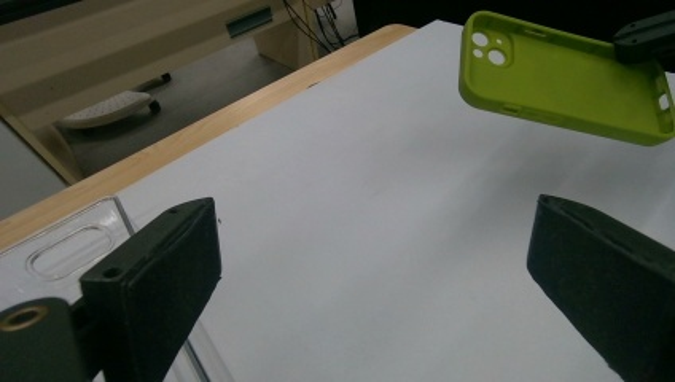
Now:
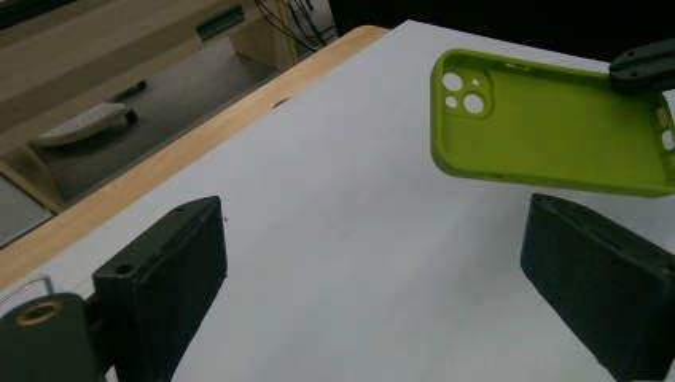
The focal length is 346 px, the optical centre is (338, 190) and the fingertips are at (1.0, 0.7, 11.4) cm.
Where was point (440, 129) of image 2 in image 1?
[468, 70]
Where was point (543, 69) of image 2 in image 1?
[558, 35]
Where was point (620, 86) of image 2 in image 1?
[622, 52]
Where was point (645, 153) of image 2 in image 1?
[643, 109]
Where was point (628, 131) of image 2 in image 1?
[628, 92]
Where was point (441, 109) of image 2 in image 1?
[469, 57]
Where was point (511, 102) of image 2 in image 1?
[529, 59]
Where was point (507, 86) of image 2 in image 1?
[525, 47]
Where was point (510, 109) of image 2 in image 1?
[527, 63]
